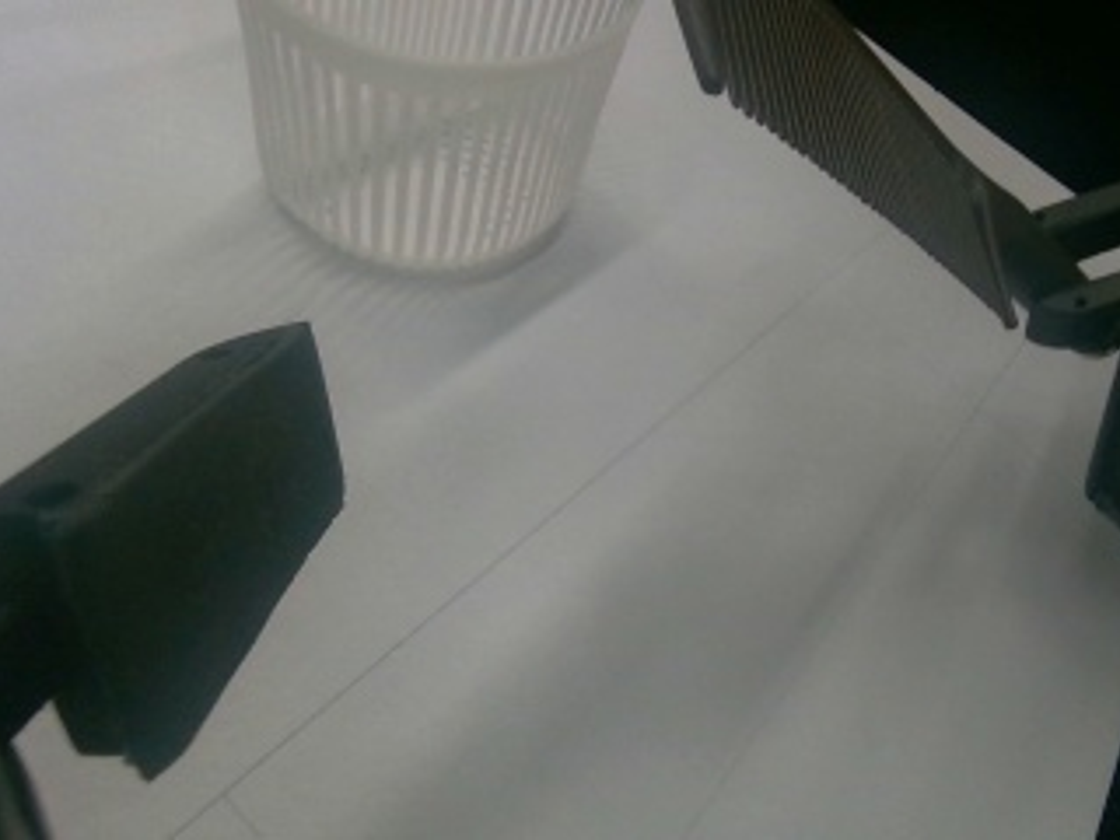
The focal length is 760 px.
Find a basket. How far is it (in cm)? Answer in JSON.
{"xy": [432, 120], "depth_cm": 21.9}
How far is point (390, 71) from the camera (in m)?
0.20
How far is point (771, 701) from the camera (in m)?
0.24
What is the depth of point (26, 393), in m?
0.21
